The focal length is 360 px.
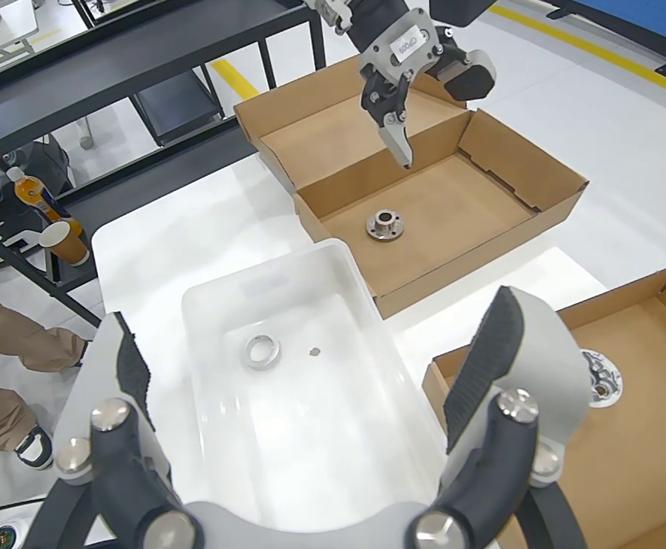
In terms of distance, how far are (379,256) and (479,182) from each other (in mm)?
207

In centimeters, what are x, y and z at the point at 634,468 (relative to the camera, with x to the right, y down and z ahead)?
(28.4, 18.5, 33.7)

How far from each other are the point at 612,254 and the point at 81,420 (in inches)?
52.42

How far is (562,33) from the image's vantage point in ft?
5.517

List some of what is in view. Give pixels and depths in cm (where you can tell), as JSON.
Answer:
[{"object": "metal ring", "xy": [263, 350]}, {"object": "black shelf rack", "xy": [77, 98], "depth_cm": 62.5}, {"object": "round metal flange", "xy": [385, 224], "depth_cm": 52.0}]

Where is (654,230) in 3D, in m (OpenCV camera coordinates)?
(0.980, -0.129, 1.097)

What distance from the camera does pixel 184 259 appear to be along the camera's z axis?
1.781 ft

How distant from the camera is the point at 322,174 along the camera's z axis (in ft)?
1.744

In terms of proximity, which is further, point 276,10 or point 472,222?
point 276,10

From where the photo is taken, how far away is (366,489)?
35.9 centimetres

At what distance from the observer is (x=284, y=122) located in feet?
2.158

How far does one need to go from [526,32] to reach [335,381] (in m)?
2.054

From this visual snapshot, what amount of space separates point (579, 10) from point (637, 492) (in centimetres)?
213.9

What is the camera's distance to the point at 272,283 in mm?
440

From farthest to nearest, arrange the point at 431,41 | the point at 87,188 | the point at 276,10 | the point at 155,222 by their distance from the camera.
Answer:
the point at 87,188 → the point at 276,10 → the point at 155,222 → the point at 431,41

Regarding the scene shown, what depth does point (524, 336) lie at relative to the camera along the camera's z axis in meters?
0.083

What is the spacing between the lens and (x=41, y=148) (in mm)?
1237

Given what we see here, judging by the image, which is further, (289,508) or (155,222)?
(155,222)
